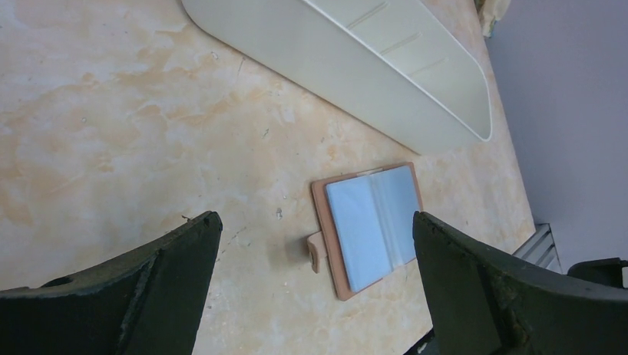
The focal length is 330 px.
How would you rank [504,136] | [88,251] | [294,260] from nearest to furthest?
[88,251]
[294,260]
[504,136]

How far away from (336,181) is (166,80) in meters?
0.16

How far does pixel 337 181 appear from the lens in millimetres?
305

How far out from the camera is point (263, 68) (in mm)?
277

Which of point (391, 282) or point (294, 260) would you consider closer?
point (294, 260)

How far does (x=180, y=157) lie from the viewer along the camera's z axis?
0.711 feet

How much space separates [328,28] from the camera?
0.739ft

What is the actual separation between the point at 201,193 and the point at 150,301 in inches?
5.51

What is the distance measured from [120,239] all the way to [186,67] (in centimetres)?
12.3

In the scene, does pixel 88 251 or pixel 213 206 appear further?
pixel 213 206

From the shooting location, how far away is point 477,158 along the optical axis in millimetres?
529

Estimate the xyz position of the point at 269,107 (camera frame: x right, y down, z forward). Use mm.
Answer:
(-37, -57, 273)

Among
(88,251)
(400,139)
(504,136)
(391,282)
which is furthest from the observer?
(504,136)

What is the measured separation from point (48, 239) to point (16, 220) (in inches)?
0.63

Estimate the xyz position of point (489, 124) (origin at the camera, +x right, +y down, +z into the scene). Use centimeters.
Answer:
(19.9, -6.0, 37.3)

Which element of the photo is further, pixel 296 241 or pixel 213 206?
pixel 296 241

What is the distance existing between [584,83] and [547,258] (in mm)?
347

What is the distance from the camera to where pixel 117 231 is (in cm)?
18.5

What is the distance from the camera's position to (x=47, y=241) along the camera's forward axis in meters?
0.16

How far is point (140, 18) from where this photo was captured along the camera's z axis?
0.712 ft

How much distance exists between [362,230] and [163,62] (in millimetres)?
210

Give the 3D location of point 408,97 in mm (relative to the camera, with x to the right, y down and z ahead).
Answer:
(84, -71, 294)

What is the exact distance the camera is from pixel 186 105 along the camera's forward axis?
22.6 centimetres
